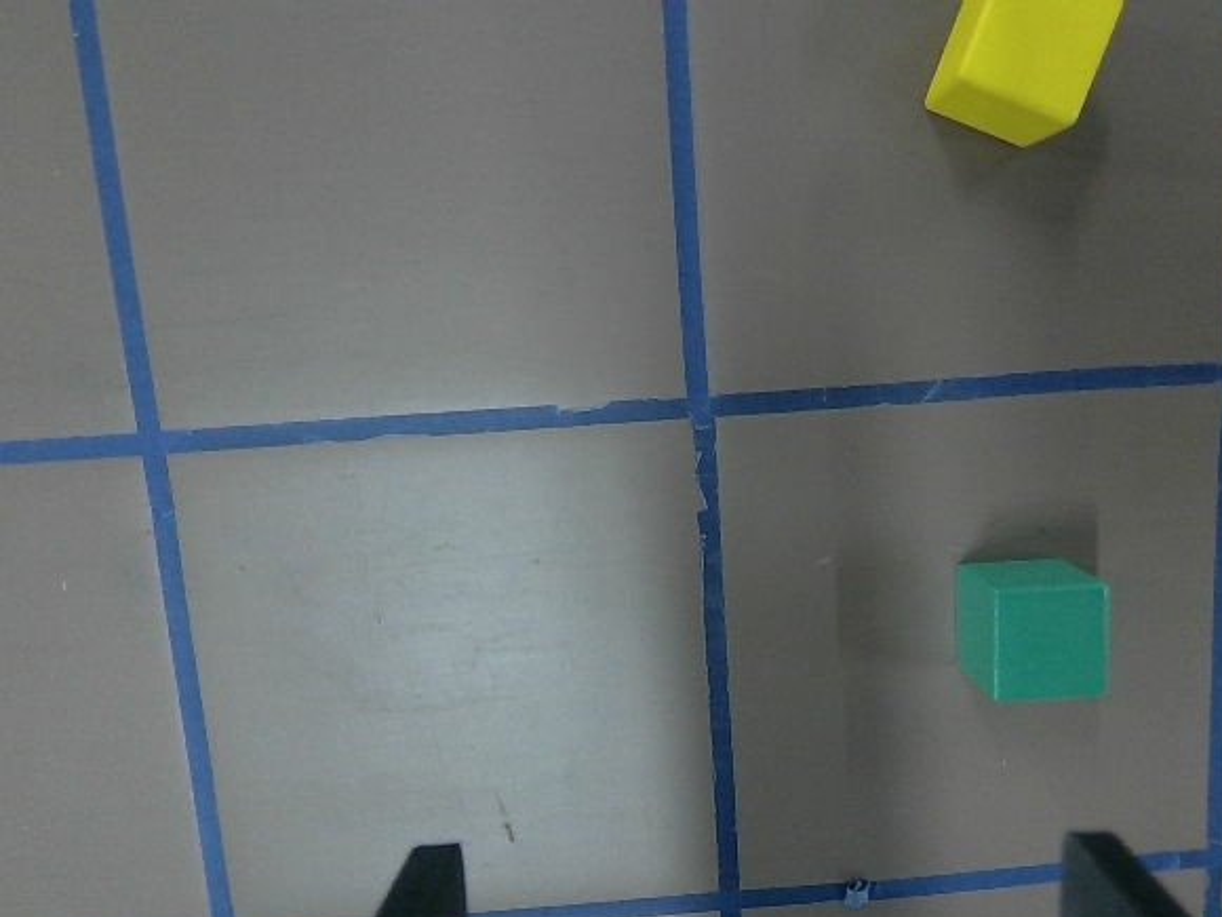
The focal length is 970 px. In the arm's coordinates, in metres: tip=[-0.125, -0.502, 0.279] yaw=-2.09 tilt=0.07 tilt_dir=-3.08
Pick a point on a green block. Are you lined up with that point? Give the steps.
Green block: pixel (1031, 629)
Where the gripper would land: (683, 533)
Offset right in the picture ≈ 0.143 m
Offset up in the picture ≈ -0.034 m
Picture right, in the arm's axes = (cos(yaw), sin(yaw)) = (cos(-2.09), sin(-2.09)) = (-0.496, -0.868)
Picture up, in the arm's axes = (-sin(yaw), cos(yaw)) = (0.868, -0.496)
Move = offset right × picture right + offset up × picture up = 0.143 × (-0.496, -0.868) + (-0.034) × (0.868, -0.496) = (-0.100, -0.107) m
Target = tip + move = (-0.125, -0.502) + (-0.100, -0.107) = (-0.225, -0.609) m
Distance to move = √((-0.100)² + (-0.107)²) = 0.146 m
Lined up (within 0.02 m)? 0.146 ≥ 0.02, so no
